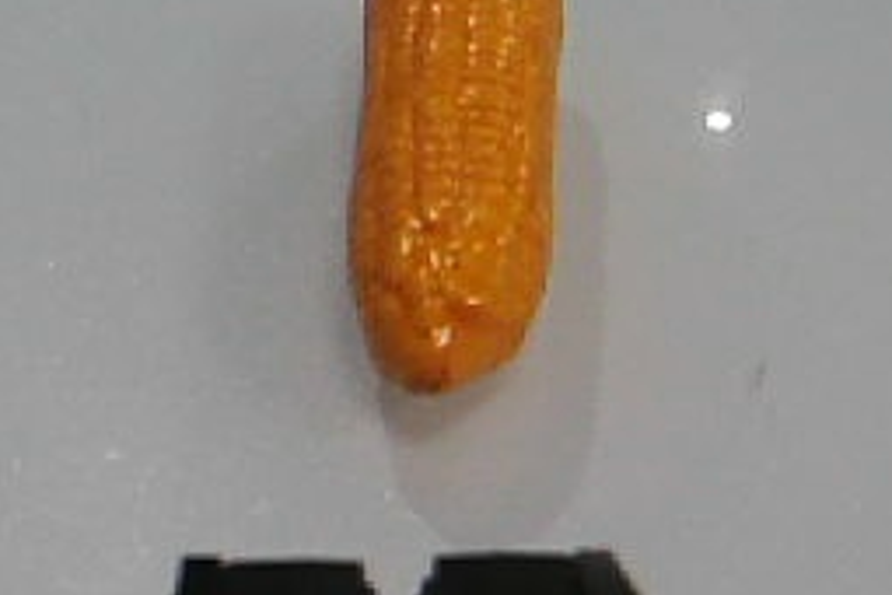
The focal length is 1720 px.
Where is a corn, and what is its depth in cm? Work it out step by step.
Location: (449, 225)
Edge pixels: (361, 141), (549, 150)
Size in pixels = √((549 − 361)² + (150 − 141)²) = 188 px
Physical size ≈ 3.6 cm
Distance from the camera = focal length × physical size ÷ size in pixels = 1720 × 3.6 ÷ 188 = 32.9 cm
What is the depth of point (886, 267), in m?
0.351
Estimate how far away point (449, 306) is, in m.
0.303
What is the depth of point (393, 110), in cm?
33.3
